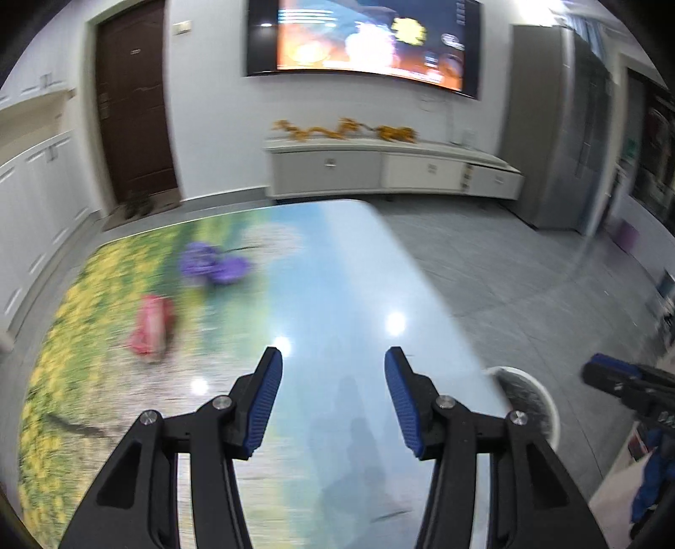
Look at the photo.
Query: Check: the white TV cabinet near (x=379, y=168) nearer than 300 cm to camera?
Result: yep
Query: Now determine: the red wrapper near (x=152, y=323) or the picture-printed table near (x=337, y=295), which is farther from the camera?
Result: picture-printed table
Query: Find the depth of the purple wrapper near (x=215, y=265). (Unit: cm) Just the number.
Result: 28.5
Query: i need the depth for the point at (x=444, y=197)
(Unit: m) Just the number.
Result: 1.751
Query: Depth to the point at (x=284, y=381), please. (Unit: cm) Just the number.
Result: 21.0
